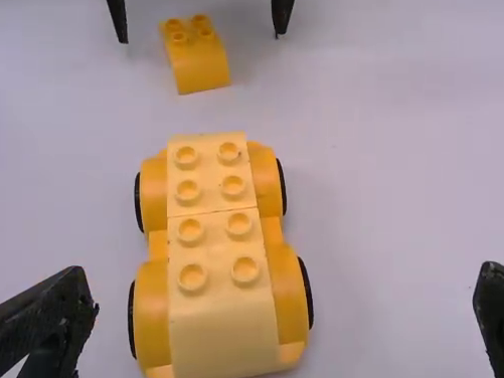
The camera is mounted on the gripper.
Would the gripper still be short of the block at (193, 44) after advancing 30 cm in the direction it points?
nope
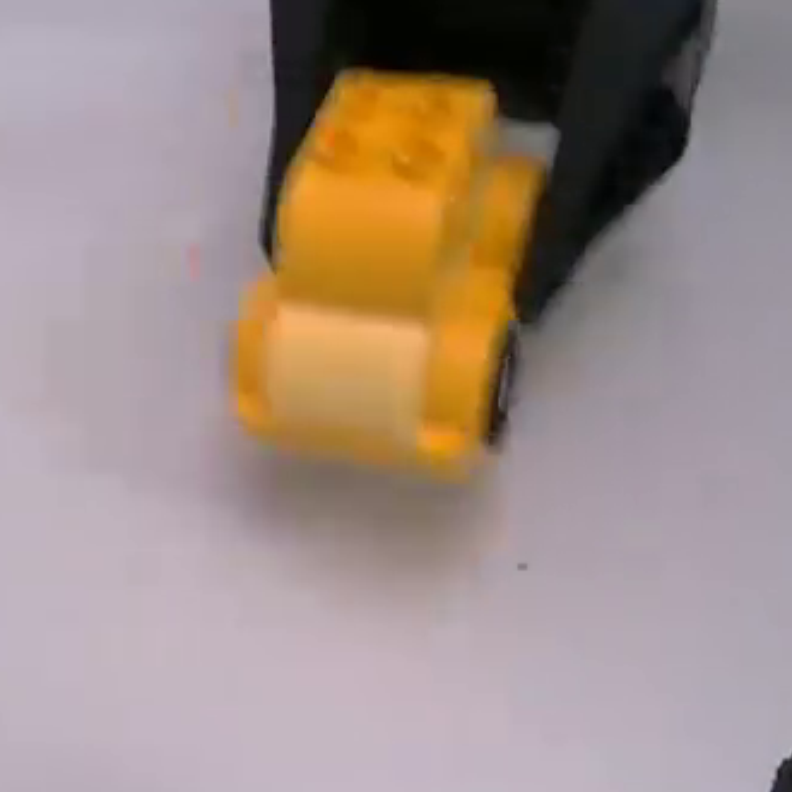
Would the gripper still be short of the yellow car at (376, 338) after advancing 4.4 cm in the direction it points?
yep
